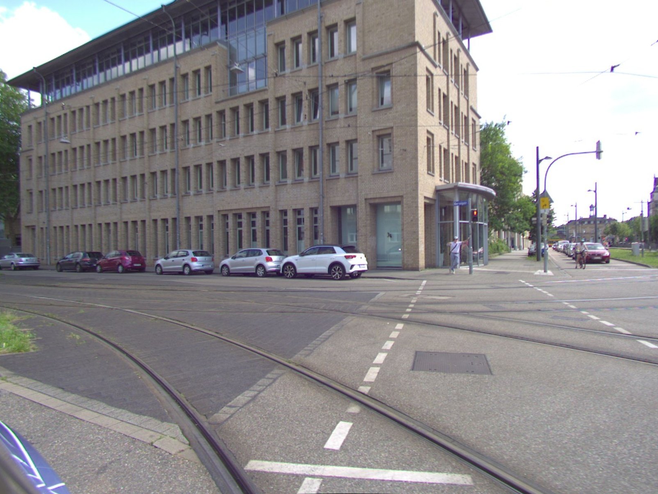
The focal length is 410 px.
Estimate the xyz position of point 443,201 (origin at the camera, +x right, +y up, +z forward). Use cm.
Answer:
(689, 268, 2430)

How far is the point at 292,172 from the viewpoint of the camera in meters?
25.0

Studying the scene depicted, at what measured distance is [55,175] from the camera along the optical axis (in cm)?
3991

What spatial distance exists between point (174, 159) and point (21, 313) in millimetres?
22416

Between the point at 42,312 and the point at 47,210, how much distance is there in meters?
37.7

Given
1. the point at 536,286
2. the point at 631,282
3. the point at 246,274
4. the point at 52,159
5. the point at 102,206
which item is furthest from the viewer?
the point at 52,159

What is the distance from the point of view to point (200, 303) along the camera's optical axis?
11.1m

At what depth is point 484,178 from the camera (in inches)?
1300

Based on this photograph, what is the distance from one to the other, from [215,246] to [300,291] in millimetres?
16034

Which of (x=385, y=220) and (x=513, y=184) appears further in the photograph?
(x=513, y=184)

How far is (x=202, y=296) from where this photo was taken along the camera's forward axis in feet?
42.0

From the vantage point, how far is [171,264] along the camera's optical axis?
77.6 feet

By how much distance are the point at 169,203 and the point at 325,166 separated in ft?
45.7

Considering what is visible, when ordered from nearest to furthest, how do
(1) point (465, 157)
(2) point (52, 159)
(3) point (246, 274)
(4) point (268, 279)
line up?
(4) point (268, 279) < (3) point (246, 274) < (1) point (465, 157) < (2) point (52, 159)

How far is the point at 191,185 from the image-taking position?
29.7 m

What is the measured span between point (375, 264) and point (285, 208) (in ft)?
21.8

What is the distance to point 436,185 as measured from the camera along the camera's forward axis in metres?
22.8

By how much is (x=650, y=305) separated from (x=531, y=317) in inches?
138

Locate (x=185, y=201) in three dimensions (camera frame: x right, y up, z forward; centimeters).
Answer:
(-1027, 317, 3001)

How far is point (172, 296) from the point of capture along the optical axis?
12872 millimetres

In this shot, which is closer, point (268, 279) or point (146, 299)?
point (146, 299)

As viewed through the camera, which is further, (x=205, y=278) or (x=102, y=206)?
(x=102, y=206)

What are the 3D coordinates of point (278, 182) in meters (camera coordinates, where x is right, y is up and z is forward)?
(-3.13, 3.88, 25.70)
